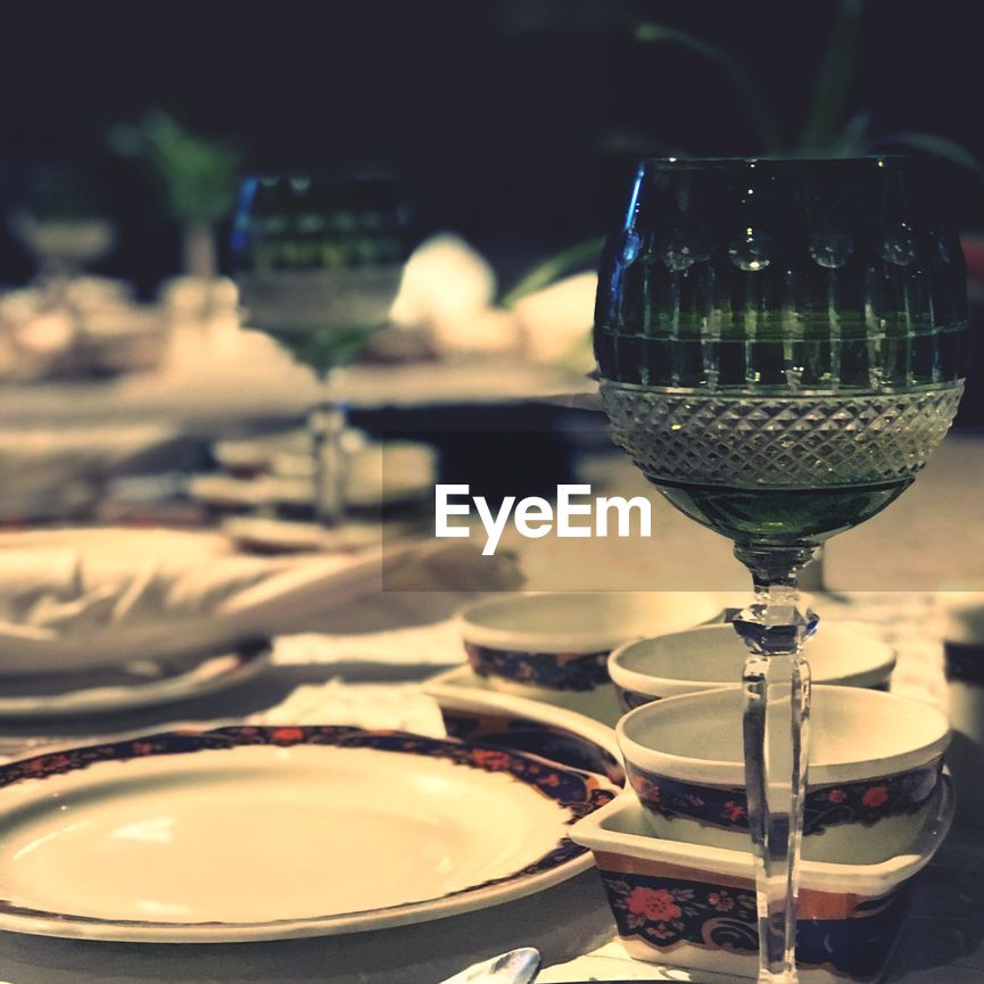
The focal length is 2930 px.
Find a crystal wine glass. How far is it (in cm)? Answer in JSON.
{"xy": [778, 463], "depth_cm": 63.8}
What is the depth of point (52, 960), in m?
0.705
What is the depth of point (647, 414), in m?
0.651
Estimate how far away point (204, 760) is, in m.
0.843
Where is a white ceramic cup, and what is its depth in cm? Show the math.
Position in the image: (838, 784)
Opposite edges: (627, 766), (937, 775)
Span in the image = √((937 - 627)² + (775 - 766)²) = 310 px
Actual span ≈ 7.6 cm
Depth = focal length · actual span / span in the image = 2930 · 7.6 / 310 = 71.8 cm
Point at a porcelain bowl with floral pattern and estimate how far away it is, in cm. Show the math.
Position in the image: (722, 900)
Opposite edges: (603, 885), (903, 911)
Span in the image = √((903 - 603)² + (911 - 885)²) = 301 px
Actual span ≈ 7.2 cm
Depth = focal length · actual span / span in the image = 2930 · 7.2 / 301 = 70.1 cm
